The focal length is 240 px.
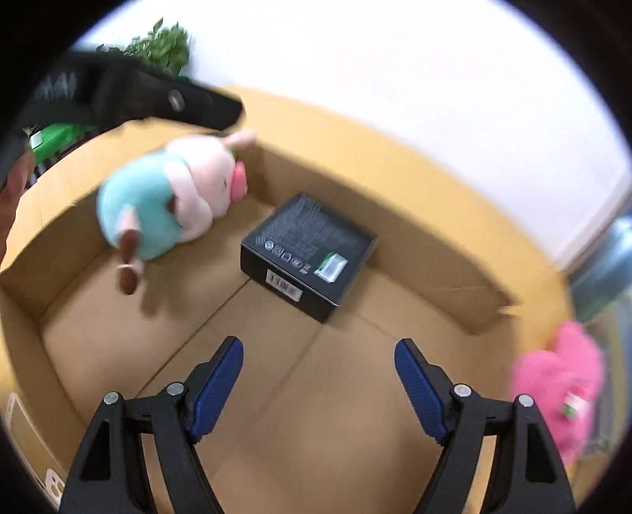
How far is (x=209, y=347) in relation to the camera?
0.576ft

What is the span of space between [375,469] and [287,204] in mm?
253

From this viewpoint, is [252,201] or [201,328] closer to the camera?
[201,328]

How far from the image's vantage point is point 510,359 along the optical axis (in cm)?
15.2

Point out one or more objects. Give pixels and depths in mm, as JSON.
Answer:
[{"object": "box floor", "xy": [276, 395], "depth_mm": 168}]

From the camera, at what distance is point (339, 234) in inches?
8.72

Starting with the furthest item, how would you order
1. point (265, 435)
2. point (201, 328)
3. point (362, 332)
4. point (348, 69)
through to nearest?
point (348, 69), point (362, 332), point (201, 328), point (265, 435)

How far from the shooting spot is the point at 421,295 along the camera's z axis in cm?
25.9

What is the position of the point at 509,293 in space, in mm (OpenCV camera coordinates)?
(204, 22, 199)

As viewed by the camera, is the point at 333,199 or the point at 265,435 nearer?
the point at 265,435

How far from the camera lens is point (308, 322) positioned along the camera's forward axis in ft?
0.691

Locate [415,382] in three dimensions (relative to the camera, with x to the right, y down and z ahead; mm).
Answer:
(41, 46, 90)

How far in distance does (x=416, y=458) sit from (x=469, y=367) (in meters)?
0.112

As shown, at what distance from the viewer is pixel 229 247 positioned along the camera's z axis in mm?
236

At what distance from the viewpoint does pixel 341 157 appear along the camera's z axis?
1.389ft

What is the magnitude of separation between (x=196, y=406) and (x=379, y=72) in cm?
80.1

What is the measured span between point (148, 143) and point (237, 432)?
1.626 feet

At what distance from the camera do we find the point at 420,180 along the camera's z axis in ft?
1.512
